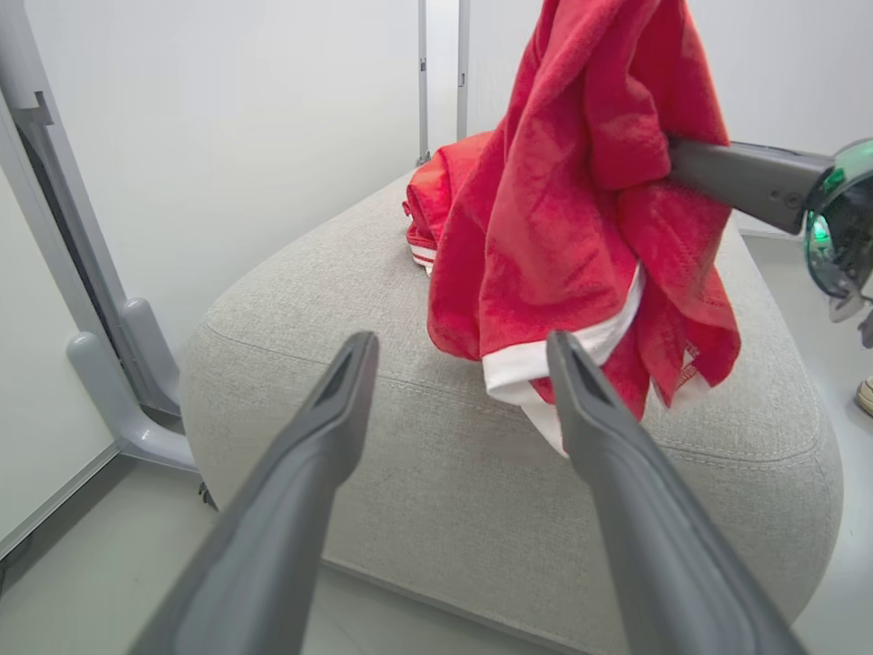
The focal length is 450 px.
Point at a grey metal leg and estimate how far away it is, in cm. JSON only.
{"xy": [104, 364], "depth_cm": 54.1}
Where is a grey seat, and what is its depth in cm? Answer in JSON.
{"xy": [440, 437], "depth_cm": 30.8}
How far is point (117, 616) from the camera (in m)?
0.47
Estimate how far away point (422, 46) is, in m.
1.28
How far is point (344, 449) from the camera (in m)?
0.08
